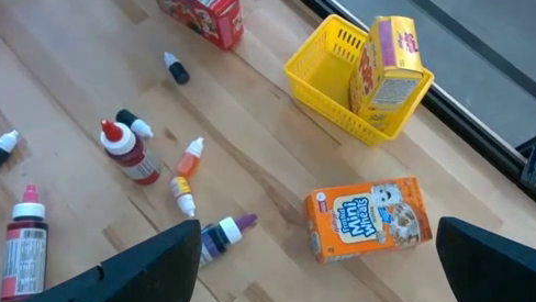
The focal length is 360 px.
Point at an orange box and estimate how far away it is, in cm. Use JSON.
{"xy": [368, 219], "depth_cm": 37.7}
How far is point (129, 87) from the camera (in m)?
0.45
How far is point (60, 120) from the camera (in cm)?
43.1
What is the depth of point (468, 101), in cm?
150.8
